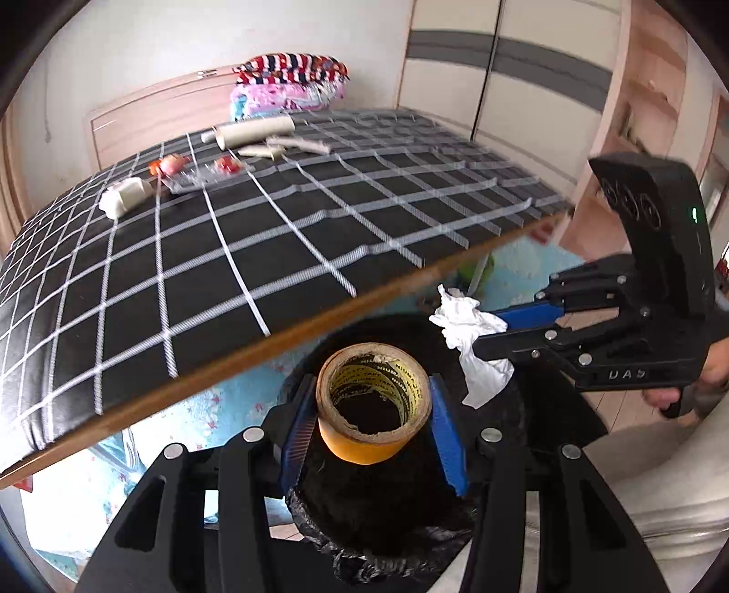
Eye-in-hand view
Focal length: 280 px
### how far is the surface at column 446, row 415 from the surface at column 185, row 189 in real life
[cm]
27.5 cm

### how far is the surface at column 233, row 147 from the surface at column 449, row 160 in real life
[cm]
28.3 cm

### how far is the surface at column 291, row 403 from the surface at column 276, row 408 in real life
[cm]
0.6 cm

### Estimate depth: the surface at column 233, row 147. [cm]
28.2 cm

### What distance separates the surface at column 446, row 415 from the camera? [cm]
8.9 cm

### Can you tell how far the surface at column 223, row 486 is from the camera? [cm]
5.3 cm

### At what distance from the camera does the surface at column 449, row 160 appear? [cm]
32.5 cm

